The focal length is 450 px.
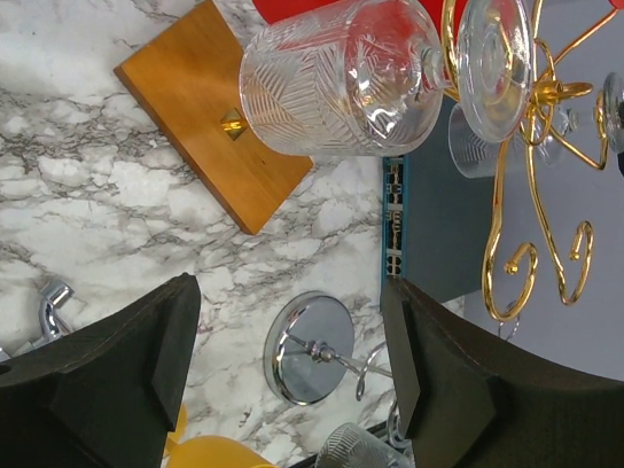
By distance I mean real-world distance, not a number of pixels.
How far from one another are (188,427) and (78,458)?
0.455 meters

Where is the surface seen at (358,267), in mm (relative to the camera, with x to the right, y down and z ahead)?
(67, 49, 651)

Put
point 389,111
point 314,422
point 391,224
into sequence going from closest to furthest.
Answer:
point 389,111 < point 314,422 < point 391,224

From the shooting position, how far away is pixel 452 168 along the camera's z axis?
721 millimetres

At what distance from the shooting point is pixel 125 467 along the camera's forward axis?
91 millimetres

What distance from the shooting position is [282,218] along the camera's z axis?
1.792ft

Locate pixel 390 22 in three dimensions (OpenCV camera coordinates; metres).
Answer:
(0.031, -0.084, 0.176)

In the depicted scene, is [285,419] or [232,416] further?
[285,419]

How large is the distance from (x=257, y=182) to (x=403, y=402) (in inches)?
15.36

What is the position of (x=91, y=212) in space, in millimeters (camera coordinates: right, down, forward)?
(-195, -19, 394)

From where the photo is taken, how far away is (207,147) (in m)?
0.443

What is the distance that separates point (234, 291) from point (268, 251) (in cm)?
6.4

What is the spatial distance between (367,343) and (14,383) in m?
0.650

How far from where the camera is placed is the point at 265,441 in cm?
56.2

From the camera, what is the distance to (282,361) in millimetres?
546

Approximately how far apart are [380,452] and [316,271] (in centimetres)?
23.9

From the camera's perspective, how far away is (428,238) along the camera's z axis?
692mm

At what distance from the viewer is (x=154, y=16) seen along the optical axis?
1.361ft

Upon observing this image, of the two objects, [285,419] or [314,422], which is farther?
[314,422]

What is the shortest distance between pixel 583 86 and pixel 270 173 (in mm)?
329

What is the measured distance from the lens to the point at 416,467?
0.353 feet

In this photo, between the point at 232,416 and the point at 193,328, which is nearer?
the point at 193,328

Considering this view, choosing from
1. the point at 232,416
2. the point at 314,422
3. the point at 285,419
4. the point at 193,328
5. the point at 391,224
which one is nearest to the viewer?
the point at 193,328
